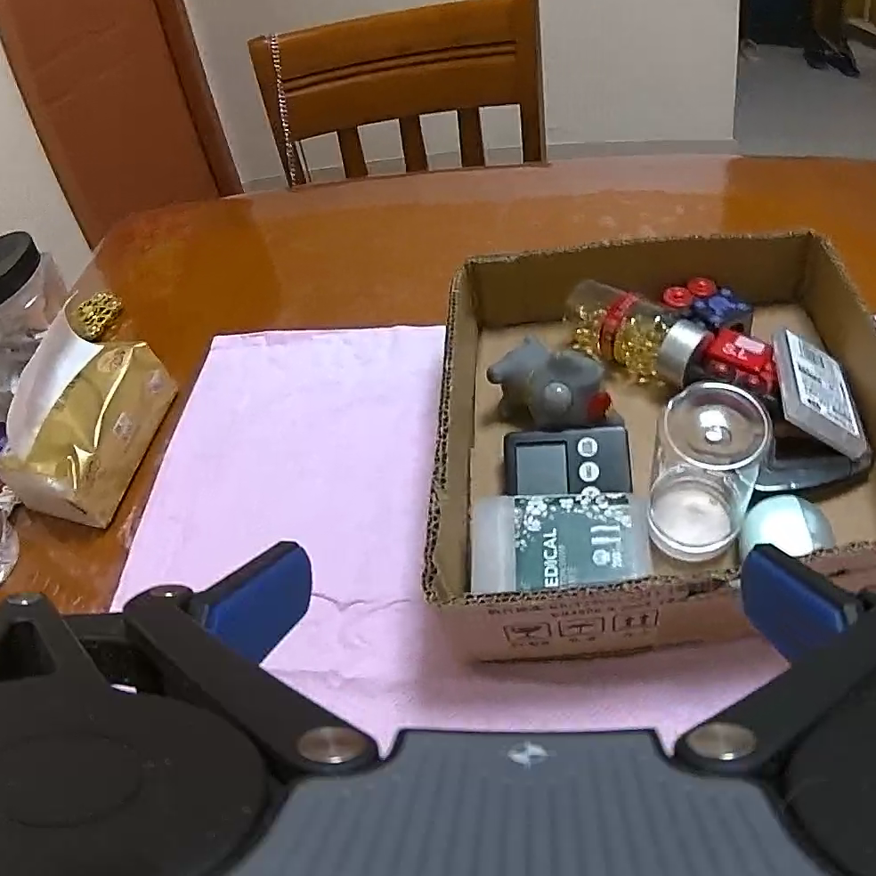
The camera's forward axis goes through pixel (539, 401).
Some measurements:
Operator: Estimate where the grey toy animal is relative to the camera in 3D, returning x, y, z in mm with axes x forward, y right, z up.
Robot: (354, 13, 3)
